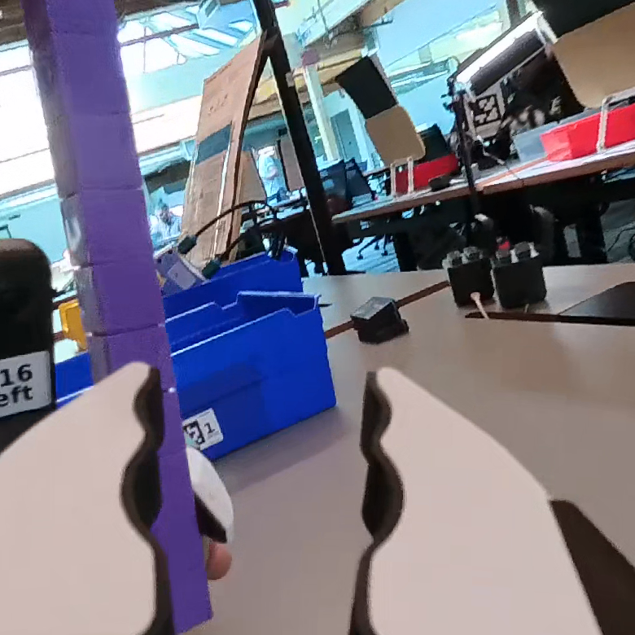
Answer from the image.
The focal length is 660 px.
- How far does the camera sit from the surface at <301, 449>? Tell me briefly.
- Looking through the camera, the surface at <301, 449> is about 51.9 centimeters away.
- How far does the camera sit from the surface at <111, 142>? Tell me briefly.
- Looking through the camera, the surface at <111, 142> is about 18.8 centimeters away.
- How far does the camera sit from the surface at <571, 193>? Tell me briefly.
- Looking through the camera, the surface at <571, 193> is about 224.6 centimeters away.
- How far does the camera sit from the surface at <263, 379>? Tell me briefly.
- Looking through the camera, the surface at <263, 379> is about 55.5 centimeters away.
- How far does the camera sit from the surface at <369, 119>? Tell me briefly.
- Looking through the camera, the surface at <369, 119> is about 307.0 centimeters away.
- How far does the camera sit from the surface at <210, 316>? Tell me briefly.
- Looking through the camera, the surface at <210, 316> is about 73.8 centimeters away.
